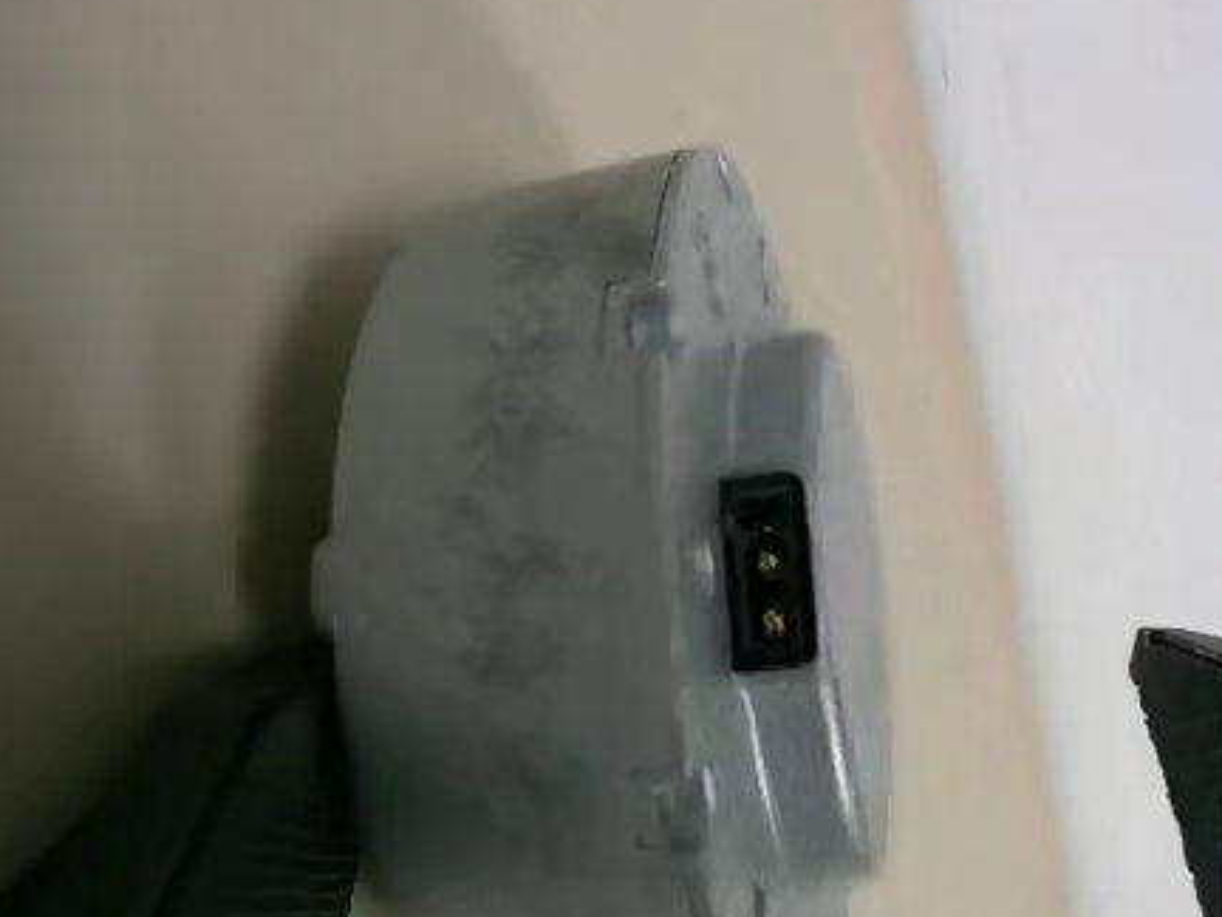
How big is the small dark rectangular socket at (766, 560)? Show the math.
Real size ≈ 1.4 cm
Opposite edges: (759, 477), (776, 669)
Apparent size = √((776 - 759)² + (669 - 477)²) = 193 px
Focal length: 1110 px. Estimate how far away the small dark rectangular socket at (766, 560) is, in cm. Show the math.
Distance = focal length · real size / apparent size = 1110 · 1.4 / 193 = 8.1 cm
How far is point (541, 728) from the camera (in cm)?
8.0
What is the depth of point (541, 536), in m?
0.080
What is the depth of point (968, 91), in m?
0.494
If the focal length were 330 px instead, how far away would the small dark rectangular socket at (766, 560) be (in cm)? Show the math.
Distance = focal length · real size / apparent size = 330 · 1.4 / 193 = 2.4 cm
